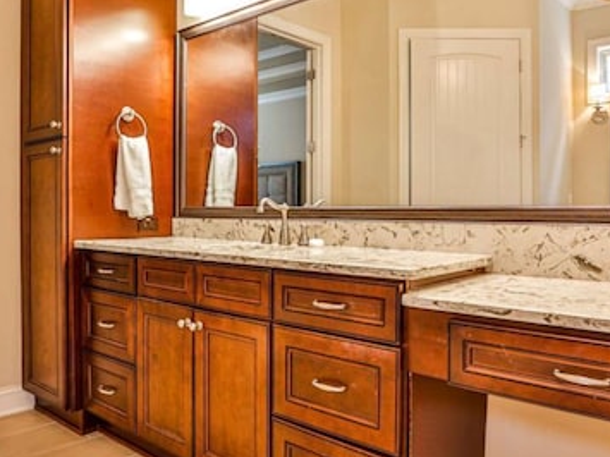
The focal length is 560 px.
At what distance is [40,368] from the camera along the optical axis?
2.63 meters

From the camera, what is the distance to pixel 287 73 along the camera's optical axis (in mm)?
2431

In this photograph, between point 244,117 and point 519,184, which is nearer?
point 519,184

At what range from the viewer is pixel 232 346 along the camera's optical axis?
1.81 m

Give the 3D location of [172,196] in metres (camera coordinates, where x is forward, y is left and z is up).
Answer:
(2.89, 0.70, 0.17)

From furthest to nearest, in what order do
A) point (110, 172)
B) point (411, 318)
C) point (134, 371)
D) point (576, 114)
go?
point (110, 172) > point (134, 371) > point (576, 114) > point (411, 318)

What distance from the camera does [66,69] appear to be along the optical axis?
7.96 feet

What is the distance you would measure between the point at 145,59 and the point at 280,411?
6.21 ft

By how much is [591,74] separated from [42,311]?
8.05 feet

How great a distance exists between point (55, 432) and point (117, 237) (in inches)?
36.3

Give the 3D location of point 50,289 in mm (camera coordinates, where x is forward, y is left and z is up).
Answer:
(2543, 1184, -283)

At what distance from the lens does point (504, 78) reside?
1.81m

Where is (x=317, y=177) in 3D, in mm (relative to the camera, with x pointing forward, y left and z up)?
(2336, -47, 213)

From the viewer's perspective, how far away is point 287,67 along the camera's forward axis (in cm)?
243

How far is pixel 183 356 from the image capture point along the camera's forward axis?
198cm

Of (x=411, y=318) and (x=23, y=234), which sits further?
(x=23, y=234)

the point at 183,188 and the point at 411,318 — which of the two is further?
the point at 183,188

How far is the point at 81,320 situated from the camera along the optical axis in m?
2.48

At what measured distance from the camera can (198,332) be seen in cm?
192

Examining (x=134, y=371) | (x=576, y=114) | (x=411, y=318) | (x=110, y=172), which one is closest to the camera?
(x=411, y=318)

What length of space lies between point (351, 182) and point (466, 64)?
604 millimetres

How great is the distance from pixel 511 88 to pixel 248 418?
4.42 ft

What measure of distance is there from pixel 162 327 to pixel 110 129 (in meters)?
1.07
